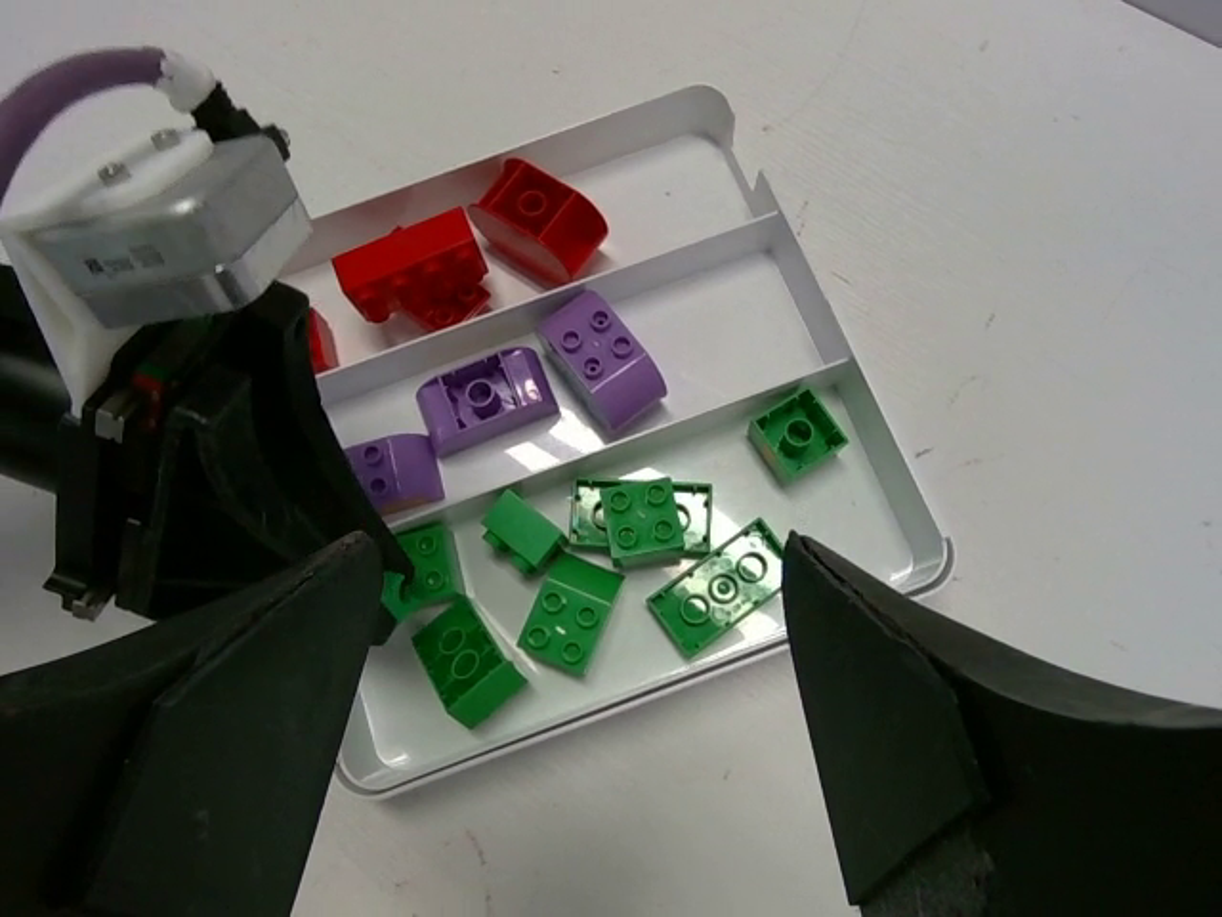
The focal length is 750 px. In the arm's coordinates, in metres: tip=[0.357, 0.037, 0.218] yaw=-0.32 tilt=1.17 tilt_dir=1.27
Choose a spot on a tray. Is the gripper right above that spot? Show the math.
Tray: pixel (661, 180)
Going straight down, the gripper lands at: (614, 629)
Gap right in the picture ≈ 0.024 m
Gap up in the picture ≈ 0.233 m
Picture right, in the arm's axes = (cos(yaw), sin(yaw)) = (cos(-0.32), sin(-0.32)) = (0.949, -0.315)
Picture up, in the arm's axes = (-sin(yaw), cos(yaw)) = (0.315, 0.949)
Move = gap right × picture right + gap up × picture up = 0.024 × (0.949, -0.315) + 0.233 × (0.315, 0.949) = (0.096, 0.214) m
Target = tip + move = (0.357, 0.037) + (0.096, 0.214) = (0.453, 0.251) m
Distance to move = √(0.096² + 0.214²) = 0.235 m
Lined up (within 0.02 m)? 0.235 ≥ 0.02, so no
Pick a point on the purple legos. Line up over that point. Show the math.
Purple legos: pixel (604, 356)
Going straight down, the gripper lands at: (614, 629)
Gap right in the picture ≈ -0.005 m
Gap up in the picture ≈ 0.115 m
Picture right, in the arm's axes = (cos(yaw), sin(yaw)) = (cos(-0.32), sin(-0.32)) = (0.949, -0.315)
Picture up, in the arm's axes = (-sin(yaw), cos(yaw)) = (0.315, 0.949)
Move = gap right × picture right + gap up × picture up = -0.005 × (0.949, -0.315) + 0.115 × (0.315, 0.949) = (0.031, 0.111) m
Target = tip + move = (0.357, 0.037) + (0.031, 0.111) = (0.388, 0.148) m
Distance to move = √(0.031² + 0.111²) = 0.115 m
Already lined up (within 0.02 m)? 0.115 ≥ 0.02, so no
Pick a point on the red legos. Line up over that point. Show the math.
Red legos: pixel (411, 266)
Going straight down, the gripper lands at: (614, 629)
Gap right in the picture ≈ -0.090 m
Gap up in the picture ≈ 0.153 m
Picture right, in the arm's axes = (cos(yaw), sin(yaw)) = (cos(-0.32), sin(-0.32)) = (0.949, -0.315)
Picture up, in the arm's axes = (-sin(yaw), cos(yaw)) = (0.315, 0.949)
Move = gap right × picture right + gap up × picture up = -0.090 × (0.949, -0.315) + 0.153 × (0.315, 0.949) = (-0.037, 0.174) m
Target = tip + move = (0.357, 0.037) + (-0.037, 0.174) = (0.320, 0.211) m
Distance to move = √((-0.037)² + 0.174²) = 0.178 m
Already lined up (within 0.02 m)? 0.178 ≥ 0.02, so no
